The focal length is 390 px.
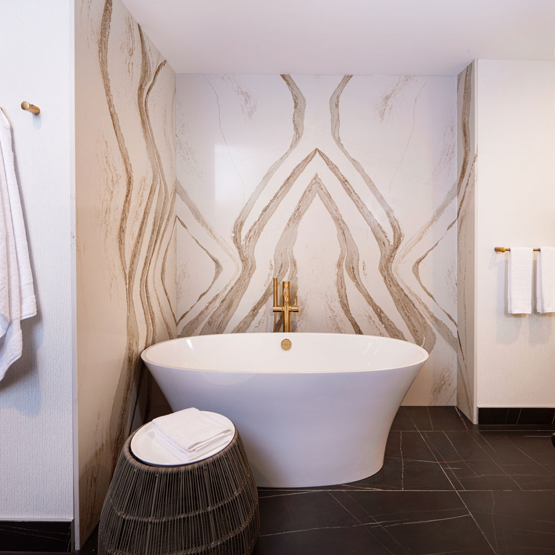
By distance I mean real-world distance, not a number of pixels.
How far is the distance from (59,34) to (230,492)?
1.76 meters

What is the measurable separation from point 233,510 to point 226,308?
168 centimetres

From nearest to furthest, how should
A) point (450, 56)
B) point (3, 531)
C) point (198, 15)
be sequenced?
point (3, 531), point (198, 15), point (450, 56)

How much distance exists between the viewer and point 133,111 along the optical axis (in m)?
2.11

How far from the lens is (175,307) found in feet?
9.33

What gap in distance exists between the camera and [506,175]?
8.36 ft

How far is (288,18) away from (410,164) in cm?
129

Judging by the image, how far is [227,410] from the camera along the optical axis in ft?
5.96

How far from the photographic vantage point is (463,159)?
2.71m

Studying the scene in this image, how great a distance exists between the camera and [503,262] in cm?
257

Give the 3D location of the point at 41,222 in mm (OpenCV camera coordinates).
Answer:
(-884, -205, 1479)

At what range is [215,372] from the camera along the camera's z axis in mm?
1762

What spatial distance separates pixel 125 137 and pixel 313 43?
1.25m

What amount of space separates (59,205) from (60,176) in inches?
4.3

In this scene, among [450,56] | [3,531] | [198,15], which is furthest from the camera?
[450,56]

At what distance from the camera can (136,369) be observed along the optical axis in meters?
2.14

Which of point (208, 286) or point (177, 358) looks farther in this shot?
point (208, 286)

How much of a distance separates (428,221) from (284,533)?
7.14 feet

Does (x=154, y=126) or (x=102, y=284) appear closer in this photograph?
(x=102, y=284)

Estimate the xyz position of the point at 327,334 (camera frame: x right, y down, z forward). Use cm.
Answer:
(33, 38, 260)

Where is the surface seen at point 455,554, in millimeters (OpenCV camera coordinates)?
(655, 1019, 1451)

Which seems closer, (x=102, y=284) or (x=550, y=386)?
(x=102, y=284)

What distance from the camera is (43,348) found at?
151cm
